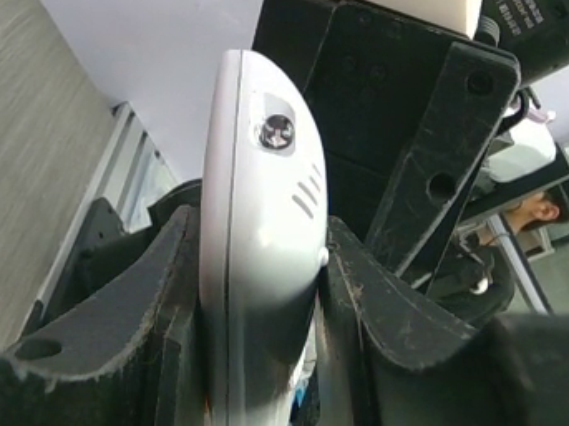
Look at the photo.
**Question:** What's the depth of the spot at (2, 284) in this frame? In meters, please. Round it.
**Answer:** Maybe 0.42 m.

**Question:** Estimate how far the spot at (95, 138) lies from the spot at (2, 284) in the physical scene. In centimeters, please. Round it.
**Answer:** It's about 26 cm.

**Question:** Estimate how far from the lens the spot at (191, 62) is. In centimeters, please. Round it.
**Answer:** It's roughly 73 cm from the lens.

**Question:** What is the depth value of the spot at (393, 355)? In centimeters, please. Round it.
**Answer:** Close to 7 cm.

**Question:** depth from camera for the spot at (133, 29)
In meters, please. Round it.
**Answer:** It's roughly 0.70 m from the lens.

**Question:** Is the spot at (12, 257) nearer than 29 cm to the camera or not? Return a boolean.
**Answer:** False

